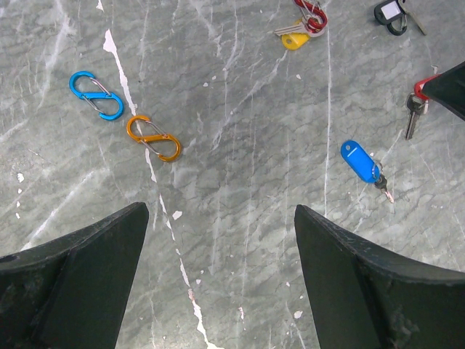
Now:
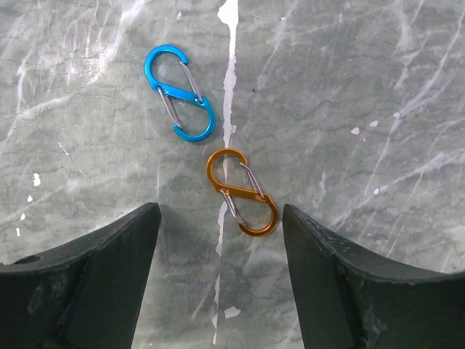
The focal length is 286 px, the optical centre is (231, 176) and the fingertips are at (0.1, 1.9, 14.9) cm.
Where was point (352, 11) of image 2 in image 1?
[177, 25]
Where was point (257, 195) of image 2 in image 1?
[163, 136]
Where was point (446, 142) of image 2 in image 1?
[257, 75]
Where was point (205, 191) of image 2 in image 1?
[132, 146]
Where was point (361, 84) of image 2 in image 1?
[198, 59]
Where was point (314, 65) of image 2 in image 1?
[168, 57]
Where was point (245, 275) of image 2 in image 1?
[176, 188]
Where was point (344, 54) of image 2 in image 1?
[182, 47]
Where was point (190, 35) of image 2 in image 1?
[91, 63]
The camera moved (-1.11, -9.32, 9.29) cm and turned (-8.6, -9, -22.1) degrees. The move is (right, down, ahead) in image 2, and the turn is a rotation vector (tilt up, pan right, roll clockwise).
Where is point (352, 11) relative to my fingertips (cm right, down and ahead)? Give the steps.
In image 1: (177, 25)
Lens distortion: small
Corrected for the turn = (177, 25) rotated by (8.6, 9, 22.1) degrees = (294, -36)
Disparity in x = 294 - 352 = -58 px
Pixels from centre = 294 - 231 = 63 px
Depth = (focal length * move right - pixels from centre * move ahead) / disparity = (286 * (-1.11) - 63 * 9.29) / (-58) = (-317.46 - 585.27) / (-58) = -902.73 / (-58) = 15.6 cm
Right of the camera = (x - centre x) * depth / focal length = (352 - 231) * 15.6 / 286 = 6.6 cm
Down from the camera = (y - centre y) * depth / focal length = (11 - 176) * 15.6 / 286 = -9.0 cm
Offset = (right, down, depth) - fingertips = (6.6, -9.0, 15.6) - (0.1, 1.9, 14.9) = (6.5, -10.9, 0.7) cm
Is that point where the fingertips would close? no
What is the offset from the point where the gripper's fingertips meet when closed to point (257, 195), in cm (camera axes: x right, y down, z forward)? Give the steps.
In image 1: (163, 136)
Lens distortion: small
Corrected for the turn = (163, 136) rotated by (8.6, 9, 22.1) degrees = (235, 78)
Disparity in y = 78 - 195 = -117 px
Pixels from centre = 78 - 176 = -98 px
Depth = (focal length * move down - pixels from centre * move ahead) / disparity = (286 * (-9.32) - (-98) * 9.29) / (-117) = (-2665.52 - (-910.42)) / (-117) = -1755.1 / (-117) = 15.0 cm
Right of the camera = (x - centre x) * depth / focal length = (257 - 231) * 15.0 / 286 = 1.4 cm
Down from the camera = (y - centre y) * depth / focal length = (195 - 176) * 15.0 / 286 = 1.0 cm
Offset = (right, down, depth) - fingertips = (1.4, 1.0, 15.0) - (0.1, 1.9, 14.9) = (1.3, -0.9, 0.1) cm
Is that point where the fingertips would close? maybe
